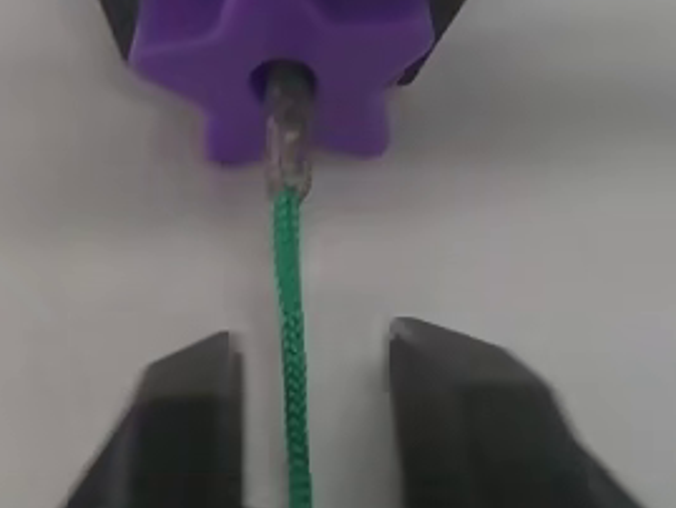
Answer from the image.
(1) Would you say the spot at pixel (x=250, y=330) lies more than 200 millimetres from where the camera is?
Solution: nope
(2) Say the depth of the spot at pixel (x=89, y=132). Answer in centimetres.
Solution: 12.6 centimetres
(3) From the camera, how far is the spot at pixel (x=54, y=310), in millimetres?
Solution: 111 millimetres
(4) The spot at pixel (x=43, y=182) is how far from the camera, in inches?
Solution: 4.8 inches
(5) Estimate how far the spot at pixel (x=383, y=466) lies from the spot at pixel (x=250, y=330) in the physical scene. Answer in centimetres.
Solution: 2.1 centimetres
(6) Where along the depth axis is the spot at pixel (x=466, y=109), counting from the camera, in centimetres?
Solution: 13.0 centimetres
